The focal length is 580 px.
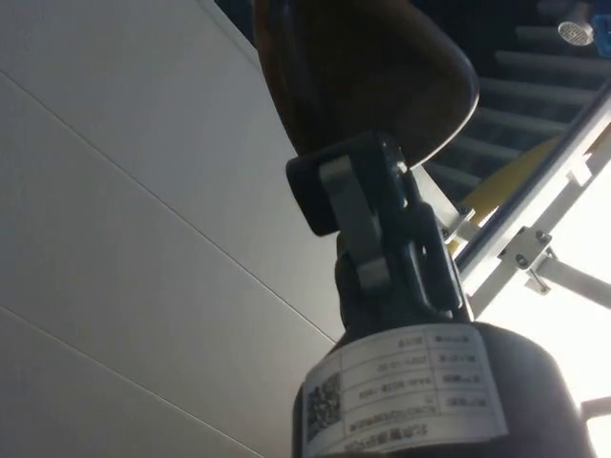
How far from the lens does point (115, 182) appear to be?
142.8 centimetres

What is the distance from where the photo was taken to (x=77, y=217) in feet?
4.626

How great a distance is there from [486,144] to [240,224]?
1.823 meters

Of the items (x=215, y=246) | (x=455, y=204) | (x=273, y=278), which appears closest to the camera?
(x=215, y=246)

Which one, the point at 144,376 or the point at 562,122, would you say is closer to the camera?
the point at 144,376

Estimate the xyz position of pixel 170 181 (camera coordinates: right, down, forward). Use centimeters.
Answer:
(-35.2, -14.8, 149.7)

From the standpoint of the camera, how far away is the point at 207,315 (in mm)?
1681

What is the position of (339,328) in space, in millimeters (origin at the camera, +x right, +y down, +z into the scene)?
(108, 301, 1955)

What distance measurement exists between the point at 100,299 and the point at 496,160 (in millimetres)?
2140

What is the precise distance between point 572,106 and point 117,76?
89.55 inches

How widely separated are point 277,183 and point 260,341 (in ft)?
1.660

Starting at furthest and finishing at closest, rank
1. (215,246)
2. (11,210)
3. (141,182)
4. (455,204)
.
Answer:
(455,204) > (215,246) > (141,182) > (11,210)

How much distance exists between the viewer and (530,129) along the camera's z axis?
2890 millimetres

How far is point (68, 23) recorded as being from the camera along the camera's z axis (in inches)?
49.88

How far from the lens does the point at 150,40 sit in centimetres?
136.1

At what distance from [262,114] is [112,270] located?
0.564 metres

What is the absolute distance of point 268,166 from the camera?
1.621m

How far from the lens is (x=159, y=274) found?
1.563 meters

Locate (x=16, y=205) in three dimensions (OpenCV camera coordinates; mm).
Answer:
(-661, -77, 1333)

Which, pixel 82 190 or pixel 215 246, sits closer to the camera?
pixel 82 190

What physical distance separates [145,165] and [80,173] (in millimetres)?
152

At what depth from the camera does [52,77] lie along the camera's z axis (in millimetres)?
1289

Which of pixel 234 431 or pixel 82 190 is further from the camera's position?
pixel 234 431
